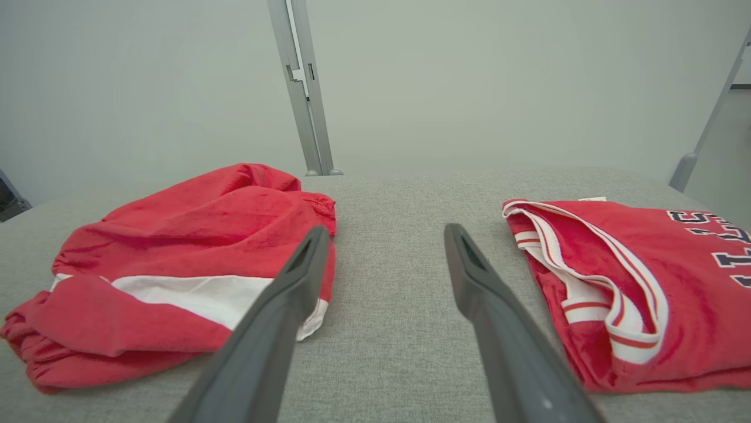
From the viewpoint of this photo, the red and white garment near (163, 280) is 19.6 cm away.
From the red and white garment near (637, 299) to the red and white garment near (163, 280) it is 31.8 cm.
